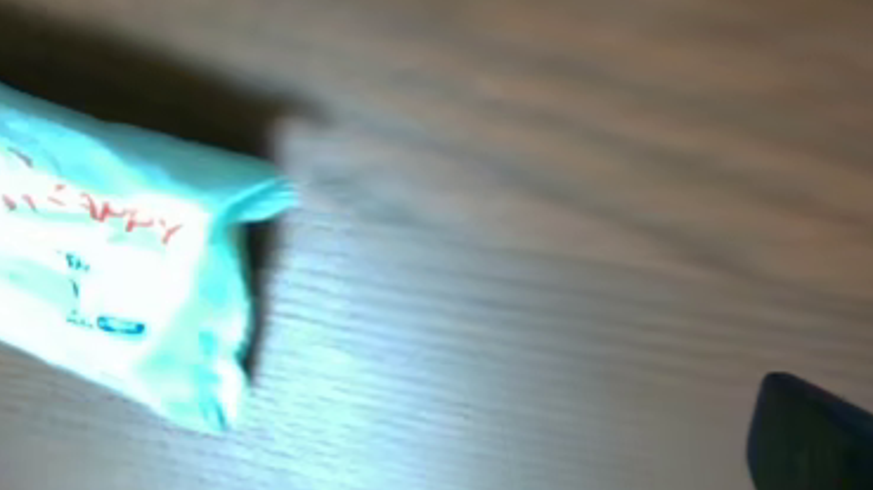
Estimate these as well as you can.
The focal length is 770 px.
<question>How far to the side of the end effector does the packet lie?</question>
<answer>Left by 7.2 centimeters</answer>
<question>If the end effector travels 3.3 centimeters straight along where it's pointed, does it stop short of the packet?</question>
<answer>Yes</answer>
